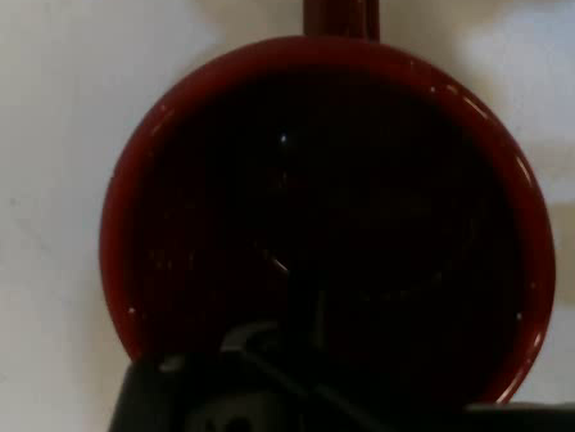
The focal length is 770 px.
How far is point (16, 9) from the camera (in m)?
0.261
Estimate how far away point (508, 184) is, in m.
0.164
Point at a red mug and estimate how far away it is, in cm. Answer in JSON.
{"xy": [325, 152], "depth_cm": 25.2}
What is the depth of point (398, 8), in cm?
24.6
